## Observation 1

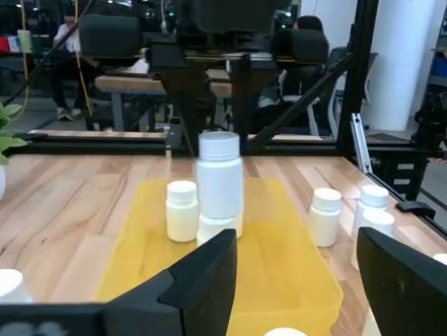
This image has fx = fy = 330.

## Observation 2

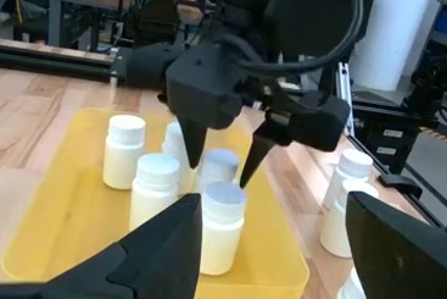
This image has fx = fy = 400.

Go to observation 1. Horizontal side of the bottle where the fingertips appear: left
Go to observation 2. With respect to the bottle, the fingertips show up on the right side of the frame.
